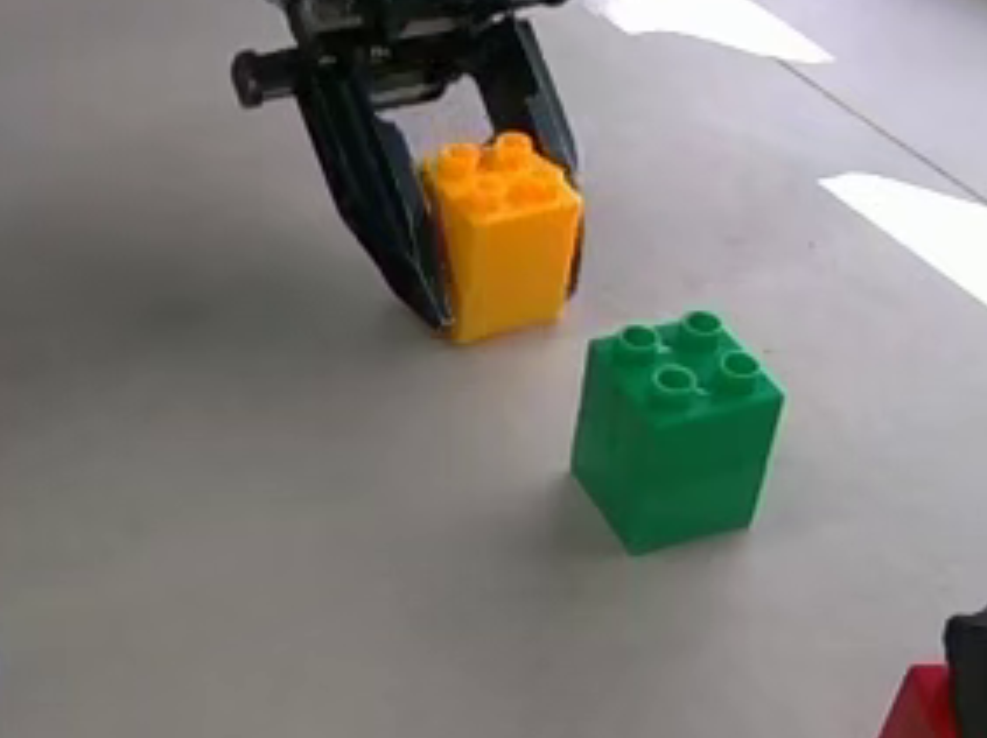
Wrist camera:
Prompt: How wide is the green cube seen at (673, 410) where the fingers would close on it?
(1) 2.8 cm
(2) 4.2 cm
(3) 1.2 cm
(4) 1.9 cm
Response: (2) 4.2 cm

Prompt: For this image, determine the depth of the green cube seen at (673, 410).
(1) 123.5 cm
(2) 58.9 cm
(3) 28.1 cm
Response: (3) 28.1 cm

